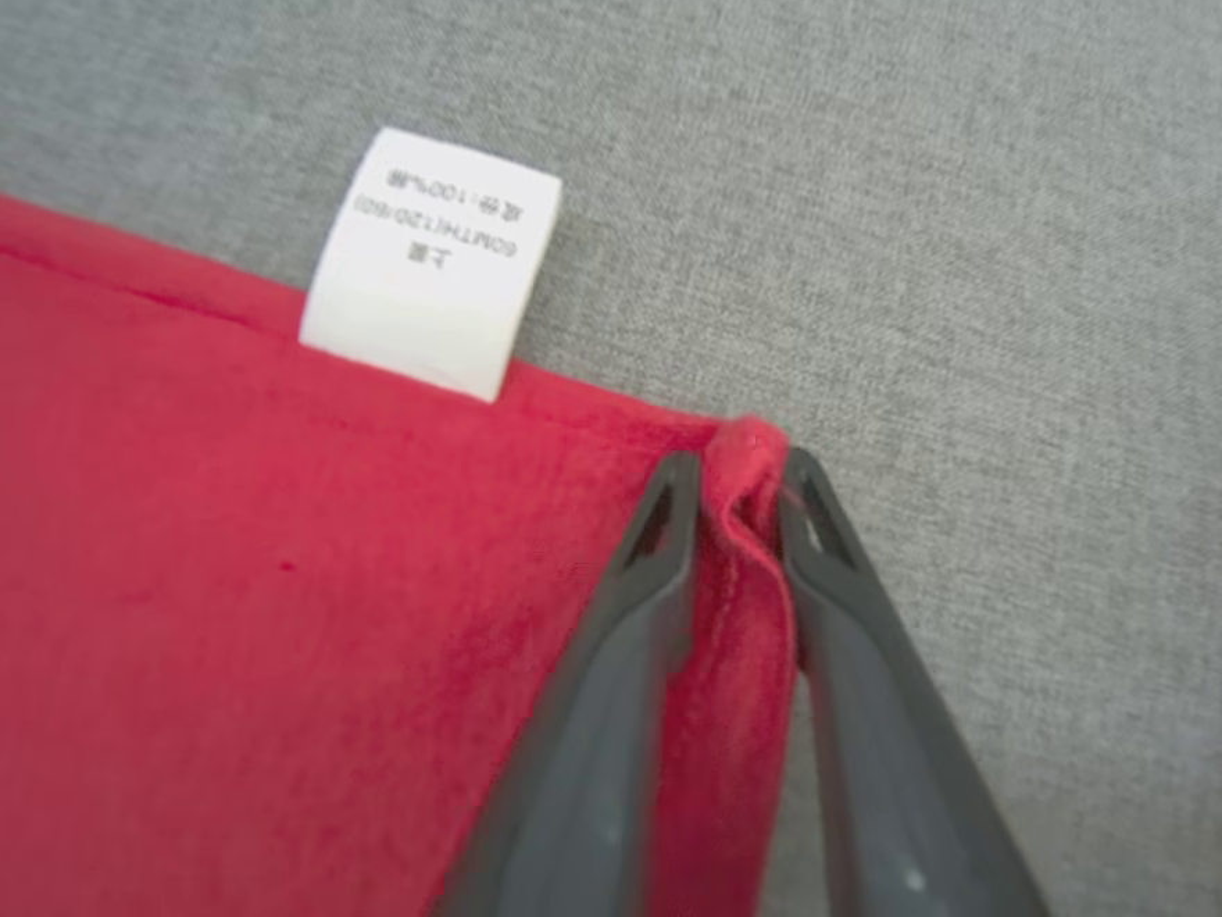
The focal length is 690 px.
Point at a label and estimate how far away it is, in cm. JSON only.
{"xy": [435, 266], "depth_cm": 8.8}
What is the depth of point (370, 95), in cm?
10.7
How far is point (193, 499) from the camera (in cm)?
8.7
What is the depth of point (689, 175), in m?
0.112
